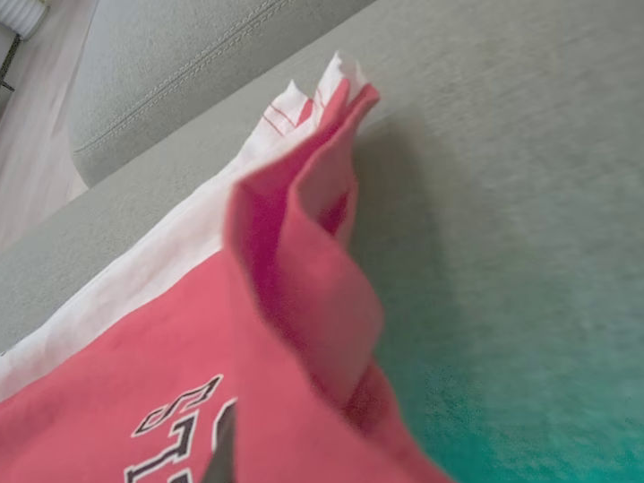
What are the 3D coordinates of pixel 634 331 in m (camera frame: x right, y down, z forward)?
(0.057, 0.016, 0.080)

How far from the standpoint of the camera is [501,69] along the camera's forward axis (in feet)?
0.424

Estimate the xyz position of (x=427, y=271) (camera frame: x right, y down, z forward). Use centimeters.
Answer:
(2.6, 0.7, 10.9)

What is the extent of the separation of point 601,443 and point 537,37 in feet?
0.351

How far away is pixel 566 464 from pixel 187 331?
9.5 cm

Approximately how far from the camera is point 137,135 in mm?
416

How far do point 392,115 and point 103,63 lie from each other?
403 millimetres

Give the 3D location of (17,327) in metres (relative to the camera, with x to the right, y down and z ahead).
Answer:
(-0.170, 0.048, 0.238)

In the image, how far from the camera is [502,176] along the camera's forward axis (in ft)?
0.362

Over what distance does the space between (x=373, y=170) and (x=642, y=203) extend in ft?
0.229

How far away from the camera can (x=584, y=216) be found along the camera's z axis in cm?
9.5

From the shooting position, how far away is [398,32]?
0.170 m

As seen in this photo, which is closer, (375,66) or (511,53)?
(511,53)

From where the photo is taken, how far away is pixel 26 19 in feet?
9.079

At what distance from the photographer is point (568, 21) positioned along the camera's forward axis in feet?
0.409

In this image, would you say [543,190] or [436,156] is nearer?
[543,190]

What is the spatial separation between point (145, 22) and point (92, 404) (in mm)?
387

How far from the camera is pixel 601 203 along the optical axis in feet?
0.309

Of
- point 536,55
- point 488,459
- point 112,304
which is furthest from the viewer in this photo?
point 112,304

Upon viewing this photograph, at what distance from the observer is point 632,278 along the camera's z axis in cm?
8.4

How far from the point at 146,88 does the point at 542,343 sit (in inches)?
15.79

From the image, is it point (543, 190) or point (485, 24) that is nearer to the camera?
point (543, 190)

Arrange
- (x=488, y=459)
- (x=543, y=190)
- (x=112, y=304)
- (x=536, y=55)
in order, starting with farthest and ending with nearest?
(x=112, y=304) > (x=536, y=55) > (x=543, y=190) > (x=488, y=459)
